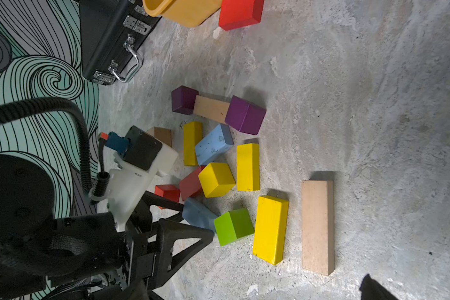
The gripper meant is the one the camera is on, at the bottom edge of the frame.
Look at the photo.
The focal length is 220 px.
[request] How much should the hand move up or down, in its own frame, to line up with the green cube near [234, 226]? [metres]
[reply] down by 0.069 metres
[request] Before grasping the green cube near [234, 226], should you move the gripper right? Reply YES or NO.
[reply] NO
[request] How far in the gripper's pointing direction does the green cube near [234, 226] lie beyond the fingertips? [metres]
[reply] ~0.122 metres
